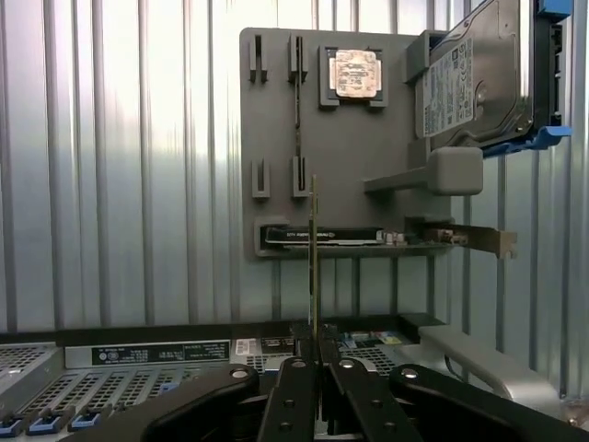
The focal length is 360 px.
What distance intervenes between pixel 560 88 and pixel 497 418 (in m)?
0.433

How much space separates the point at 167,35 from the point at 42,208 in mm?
194

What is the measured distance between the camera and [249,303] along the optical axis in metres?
0.347

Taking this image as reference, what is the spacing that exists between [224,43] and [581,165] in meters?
0.395

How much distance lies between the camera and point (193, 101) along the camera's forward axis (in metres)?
0.336

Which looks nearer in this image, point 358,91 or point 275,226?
point 275,226

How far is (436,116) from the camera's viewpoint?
1.014 feet

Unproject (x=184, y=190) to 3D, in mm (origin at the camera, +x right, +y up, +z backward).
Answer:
(-101, 33, -337)

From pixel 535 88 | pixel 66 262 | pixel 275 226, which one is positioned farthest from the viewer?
pixel 66 262

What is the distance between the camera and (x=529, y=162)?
382 mm

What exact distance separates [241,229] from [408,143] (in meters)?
0.183

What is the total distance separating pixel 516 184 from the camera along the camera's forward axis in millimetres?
381

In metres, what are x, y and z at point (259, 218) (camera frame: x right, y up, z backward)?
(-0.031, 0.006, -0.326)

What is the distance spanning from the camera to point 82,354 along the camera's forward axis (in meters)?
0.317

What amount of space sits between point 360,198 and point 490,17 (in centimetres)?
17.2

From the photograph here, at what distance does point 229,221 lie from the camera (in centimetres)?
34.3

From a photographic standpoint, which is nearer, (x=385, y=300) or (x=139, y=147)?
(x=139, y=147)

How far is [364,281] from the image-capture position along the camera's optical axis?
1.194 feet

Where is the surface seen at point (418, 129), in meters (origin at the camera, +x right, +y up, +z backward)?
(0.119, 0.092, -0.345)

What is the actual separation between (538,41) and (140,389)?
0.358 metres

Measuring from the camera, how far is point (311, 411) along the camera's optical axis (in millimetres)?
81

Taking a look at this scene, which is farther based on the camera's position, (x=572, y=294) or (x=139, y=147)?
(x=572, y=294)

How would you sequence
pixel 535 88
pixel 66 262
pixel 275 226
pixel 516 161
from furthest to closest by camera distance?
pixel 516 161
pixel 66 262
pixel 275 226
pixel 535 88
